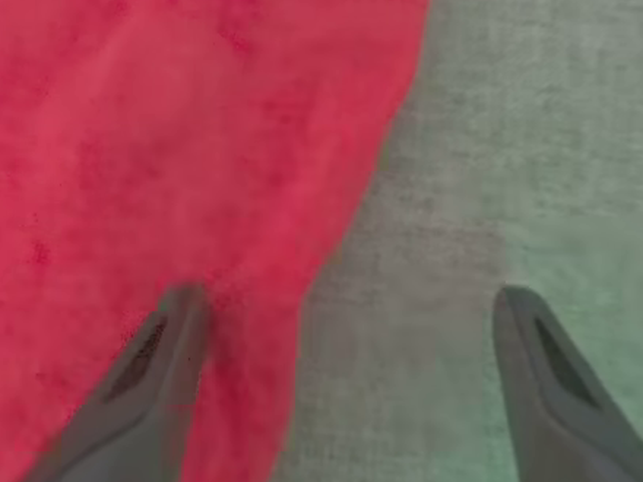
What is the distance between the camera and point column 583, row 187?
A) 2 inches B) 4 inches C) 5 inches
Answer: C) 5 inches
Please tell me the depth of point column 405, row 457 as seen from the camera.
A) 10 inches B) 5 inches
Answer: B) 5 inches
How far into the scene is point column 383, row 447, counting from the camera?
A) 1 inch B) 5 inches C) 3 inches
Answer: B) 5 inches
